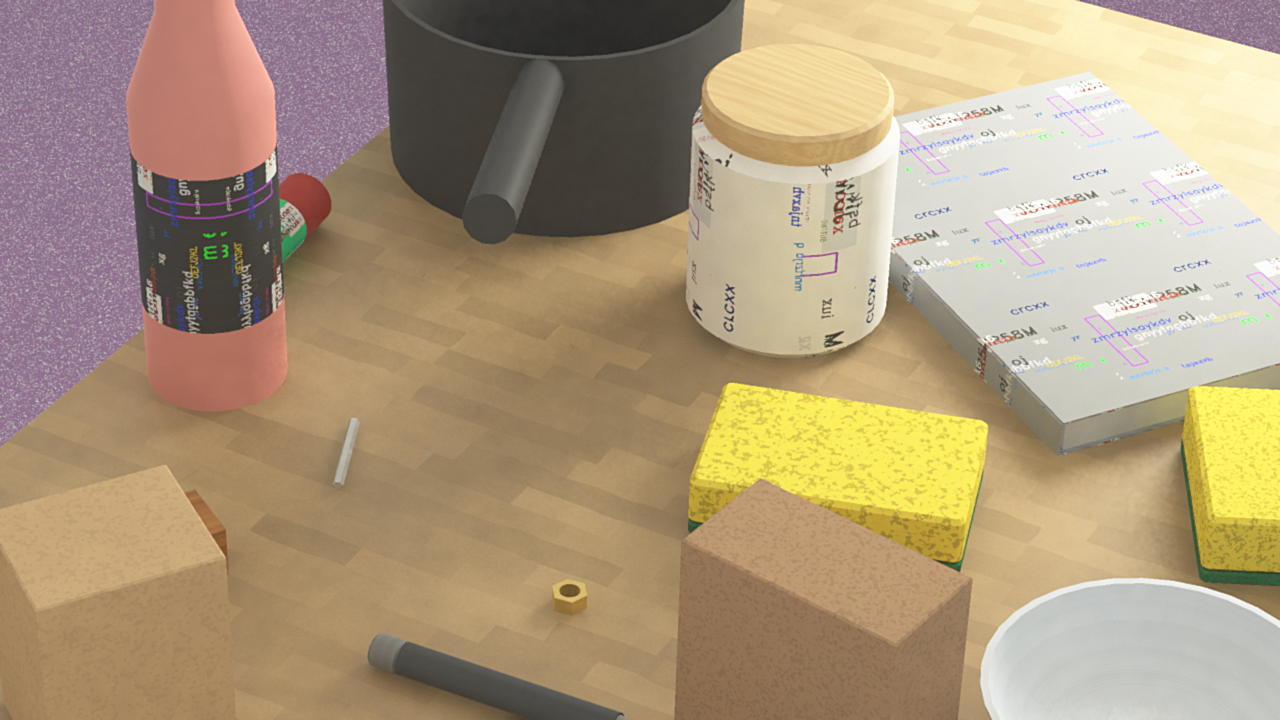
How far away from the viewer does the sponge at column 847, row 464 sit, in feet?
4.3 feet

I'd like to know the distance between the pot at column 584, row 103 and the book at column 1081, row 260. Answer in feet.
0.8 feet

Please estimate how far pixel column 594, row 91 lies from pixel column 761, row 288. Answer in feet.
0.4 feet

